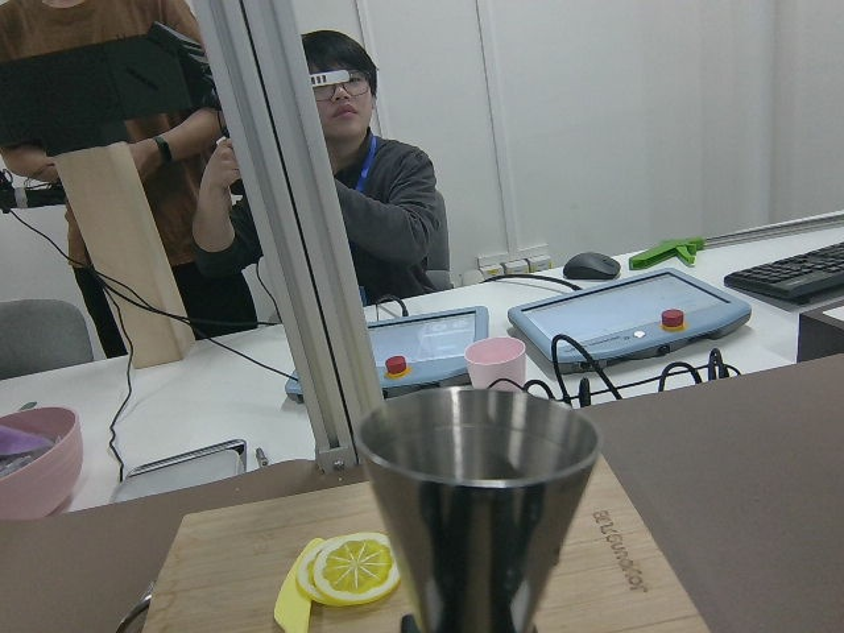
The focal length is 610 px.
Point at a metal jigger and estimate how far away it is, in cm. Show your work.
Pixel: (462, 557)
Opposite edges: (380, 510), (574, 510)
Apparent size = 574 - 380 = 194 px
Real size ≈ 3.4 cm
Depth = focal length * real size / apparent size = 610 * 3.4 / 194 = 10.7 cm
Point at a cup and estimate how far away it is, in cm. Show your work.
Pixel: (496, 356)
Opposite edges: (467, 363), (525, 363)
Apparent size = 525 - 467 = 58 px
Real size ≈ 6.9 cm
Depth = focal length * real size / apparent size = 610 * 6.9 / 58 = 72.6 cm
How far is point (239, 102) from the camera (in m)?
0.417
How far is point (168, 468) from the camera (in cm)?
72.2
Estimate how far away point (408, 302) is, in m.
1.183
